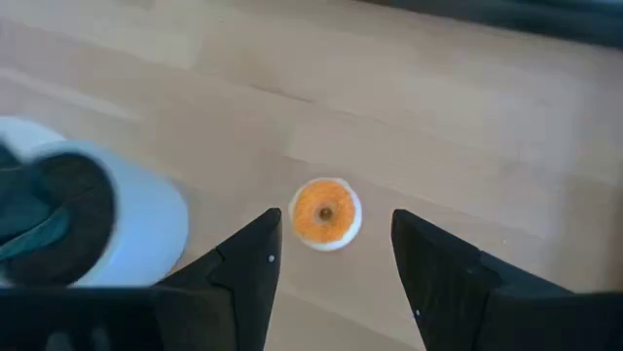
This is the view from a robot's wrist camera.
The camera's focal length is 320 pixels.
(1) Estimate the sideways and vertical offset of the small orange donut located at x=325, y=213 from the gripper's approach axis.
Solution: It's 0.2 cm to the left and 4.3 cm down.
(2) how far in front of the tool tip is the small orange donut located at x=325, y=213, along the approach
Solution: 9.4 cm from the fingertips.
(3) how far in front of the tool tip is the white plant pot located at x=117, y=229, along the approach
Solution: 5.0 cm from the fingertips.
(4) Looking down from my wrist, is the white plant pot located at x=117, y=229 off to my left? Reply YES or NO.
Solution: YES
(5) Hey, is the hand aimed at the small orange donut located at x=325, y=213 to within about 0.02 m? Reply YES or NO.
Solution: NO
